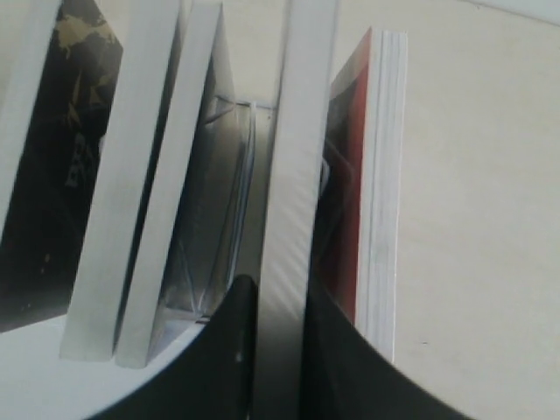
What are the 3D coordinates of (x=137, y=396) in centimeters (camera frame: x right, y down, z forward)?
(-2.1, 3.0, 6.4)

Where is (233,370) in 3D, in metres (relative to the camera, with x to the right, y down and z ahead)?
(-0.008, 0.030, 0.073)

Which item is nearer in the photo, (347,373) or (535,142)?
(347,373)

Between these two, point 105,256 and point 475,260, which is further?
point 475,260

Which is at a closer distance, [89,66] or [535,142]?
[89,66]

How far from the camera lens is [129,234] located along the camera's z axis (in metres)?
0.158

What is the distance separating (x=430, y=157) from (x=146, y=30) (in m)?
0.305

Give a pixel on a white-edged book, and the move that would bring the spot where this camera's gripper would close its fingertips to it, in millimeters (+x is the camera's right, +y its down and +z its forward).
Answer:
(297, 157), offset (5, -40, -17)

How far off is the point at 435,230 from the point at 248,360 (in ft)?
1.110

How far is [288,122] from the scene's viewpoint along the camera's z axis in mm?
104

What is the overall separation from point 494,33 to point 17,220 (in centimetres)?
44.3

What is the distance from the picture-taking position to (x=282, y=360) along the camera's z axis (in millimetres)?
94

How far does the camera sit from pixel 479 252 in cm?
39.5

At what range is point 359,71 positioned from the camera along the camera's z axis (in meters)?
0.192

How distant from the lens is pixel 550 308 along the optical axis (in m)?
0.394

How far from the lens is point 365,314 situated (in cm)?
16.3

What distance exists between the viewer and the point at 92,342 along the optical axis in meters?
0.151

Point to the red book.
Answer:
(350,175)

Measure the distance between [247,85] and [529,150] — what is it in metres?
0.276
